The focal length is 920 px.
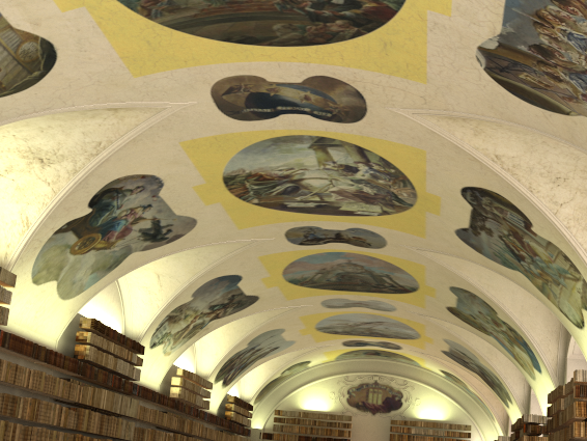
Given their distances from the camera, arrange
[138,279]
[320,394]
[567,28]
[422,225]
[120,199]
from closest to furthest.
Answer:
[567,28] → [120,199] → [422,225] → [138,279] → [320,394]

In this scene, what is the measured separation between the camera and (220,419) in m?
32.6

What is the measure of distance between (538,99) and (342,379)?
3018 centimetres

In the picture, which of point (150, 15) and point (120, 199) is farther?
point (120, 199)

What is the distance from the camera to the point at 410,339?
3412 centimetres

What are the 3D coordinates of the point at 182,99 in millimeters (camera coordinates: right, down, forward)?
(-1734, -1882, 14407)

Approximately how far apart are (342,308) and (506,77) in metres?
19.3

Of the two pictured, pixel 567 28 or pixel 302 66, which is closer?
pixel 567 28

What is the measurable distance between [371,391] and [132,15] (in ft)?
100.0

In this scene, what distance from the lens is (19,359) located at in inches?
699

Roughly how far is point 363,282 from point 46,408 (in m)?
11.2

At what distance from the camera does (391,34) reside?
1184cm

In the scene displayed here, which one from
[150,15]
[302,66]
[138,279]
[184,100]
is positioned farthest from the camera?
[138,279]

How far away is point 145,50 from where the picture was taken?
12.8m

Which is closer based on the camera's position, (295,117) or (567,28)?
(567,28)

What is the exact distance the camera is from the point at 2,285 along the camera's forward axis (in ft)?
52.8

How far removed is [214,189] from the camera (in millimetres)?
18313

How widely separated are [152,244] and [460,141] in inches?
323

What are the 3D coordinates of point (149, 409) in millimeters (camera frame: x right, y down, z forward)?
(-3831, 5034, 24316)

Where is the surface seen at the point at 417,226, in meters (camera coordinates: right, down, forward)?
(2.65, 0.14, 19.67)

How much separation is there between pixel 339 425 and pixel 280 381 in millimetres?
3367

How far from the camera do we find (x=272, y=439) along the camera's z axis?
39.3 meters

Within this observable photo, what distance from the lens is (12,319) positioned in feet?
57.1
